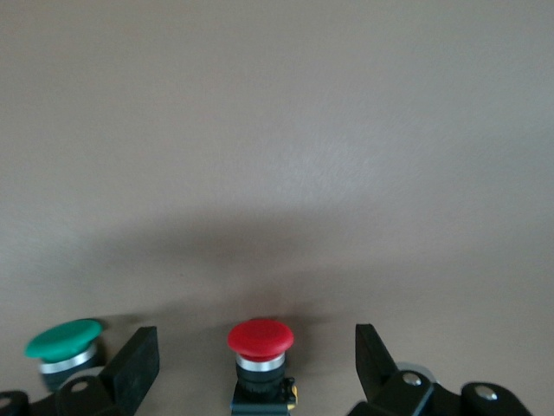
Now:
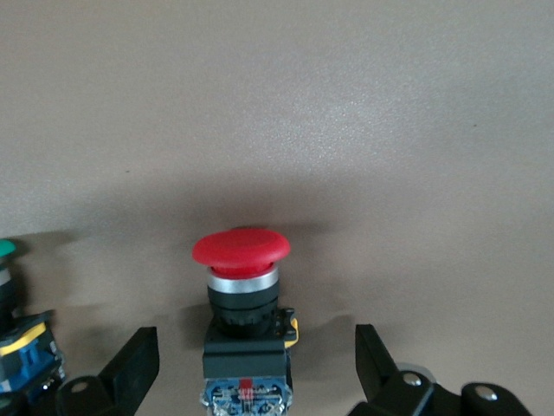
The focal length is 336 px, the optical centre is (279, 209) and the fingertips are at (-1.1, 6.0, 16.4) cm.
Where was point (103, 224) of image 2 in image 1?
[161, 310]
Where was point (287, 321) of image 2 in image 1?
[290, 389]
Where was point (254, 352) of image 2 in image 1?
[267, 412]
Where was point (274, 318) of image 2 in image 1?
[281, 386]
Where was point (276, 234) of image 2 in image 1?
[284, 326]
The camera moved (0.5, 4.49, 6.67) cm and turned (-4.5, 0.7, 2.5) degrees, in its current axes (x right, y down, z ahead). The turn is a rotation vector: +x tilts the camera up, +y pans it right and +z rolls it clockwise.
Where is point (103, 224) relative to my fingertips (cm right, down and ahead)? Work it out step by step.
Same point in image 1: (161, 310)
Lens distortion: small
With the camera's turn undone = (161, 310) rotated by (4.5, -0.7, -2.5) degrees = (163, 287)
Parallax in y = 287 - 224 = 63 px
Pixels from centre = 287 - 209 = 78 px
Depth = (focal length * move down - pixels from centre * move ahead) / parallax = (336 * 4.49 - 78 * 6.67) / 63 = (1508.64 - 520.26) / 63 = 988.38 / 63 = 15.7 cm
Right of the camera = (x - centre x) * depth / focal length = (103 - 279) * 15.7 / 336 = -8.2 cm
Down from the camera = (y - centre y) * depth / focal length = (224 - 209) * 15.7 / 336 = 0.7 cm
Offset = (right, down, depth) - fingertips = (-8.2, 0.7, 15.7) - (-1.1, 6.0, 16.4) = (-7.1, -5.3, -0.7) cm
Would the fingertips close on that exact spot? no
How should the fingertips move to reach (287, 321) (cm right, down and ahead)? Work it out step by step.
Same point in image 1: (290, 389)
Lens distortion: small
With the camera's turn undone = (290, 389) rotated by (4.5, -0.7, -2.5) degrees = (293, 356)
Parallax in y = 356 - 321 = 35 px
Pixels from centre = 356 - 209 = 147 px
Depth = (focal length * move down - pixels from centre * move ahead) / parallax = (336 * 4.49 - 147 * 6.67) / 35 = (1508.64 - 980.49) / 35 = 528.15 / 35 = 15.1 cm
Right of the camera = (x - centre x) * depth / focal length = (287 - 279) * 15.1 / 336 = 0.4 cm
Down from the camera = (y - centre y) * depth / focal length = (321 - 209) * 15.1 / 336 = 5.0 cm
Offset = (right, down, depth) - fingertips = (0.4, 5.0, 15.1) - (-1.1, 6.0, 16.4) = (1.5, -1.0, -1.3) cm
Would the fingertips close on that exact spot? maybe
